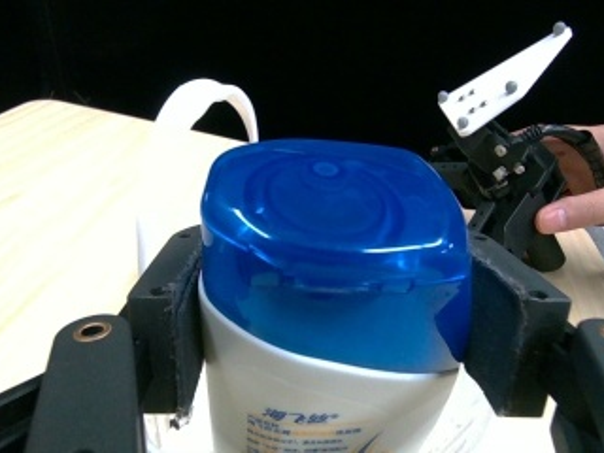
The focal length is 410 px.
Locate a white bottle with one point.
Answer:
[316,397]

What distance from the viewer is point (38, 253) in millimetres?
267

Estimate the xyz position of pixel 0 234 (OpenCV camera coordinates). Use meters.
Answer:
(-0.208, 0.006, 0.275)

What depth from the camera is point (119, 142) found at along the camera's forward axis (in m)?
0.394

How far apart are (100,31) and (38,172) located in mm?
942

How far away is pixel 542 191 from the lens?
267 millimetres

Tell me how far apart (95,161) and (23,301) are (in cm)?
16.4

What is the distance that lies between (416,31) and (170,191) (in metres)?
0.565

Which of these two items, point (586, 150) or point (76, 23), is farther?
point (76, 23)

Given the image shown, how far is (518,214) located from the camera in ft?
0.840

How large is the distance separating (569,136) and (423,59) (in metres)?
0.530

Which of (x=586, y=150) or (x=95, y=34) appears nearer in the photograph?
(x=586, y=150)

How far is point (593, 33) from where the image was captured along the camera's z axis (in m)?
0.628

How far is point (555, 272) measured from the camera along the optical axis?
0.342 meters

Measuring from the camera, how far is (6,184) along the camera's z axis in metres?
0.319

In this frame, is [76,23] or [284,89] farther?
[76,23]

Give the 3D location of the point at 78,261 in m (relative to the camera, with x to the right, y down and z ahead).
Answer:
(-0.149, 0.023, 0.267)

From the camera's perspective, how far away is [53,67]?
1.215 meters
